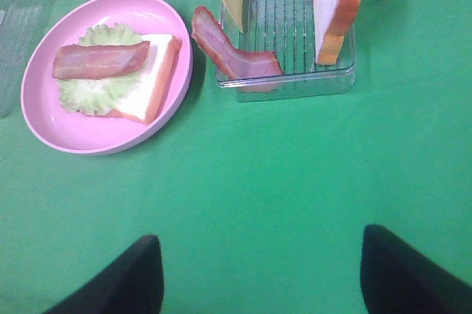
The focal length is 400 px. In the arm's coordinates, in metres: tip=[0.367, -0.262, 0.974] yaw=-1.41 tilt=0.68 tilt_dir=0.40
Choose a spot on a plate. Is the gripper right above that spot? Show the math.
Plate: at (76, 133)
Where the gripper would land: (305, 280)
Gap right in the picture ≈ -0.250 m
Gap up in the picture ≈ 0.158 m
Picture right, in the arm's axes = (cos(yaw), sin(yaw)) = (cos(-1.41), sin(-1.41)) = (0.160, -0.987)
Picture up, in the arm's axes = (-sin(yaw), cos(yaw)) = (0.987, 0.160)
Move = gap right × picture right + gap up × picture up = -0.250 × (0.160, -0.987) + 0.158 × (0.987, 0.160) = (0.116, 0.272) m
Target = tip + move = (0.367, -0.262) + (0.116, 0.272) = (0.483, 0.010) m
Distance to move = √(0.116² + 0.272²) = 0.296 m
Lined up (within 0.02 m)? 0.296 ≥ 0.02, so no
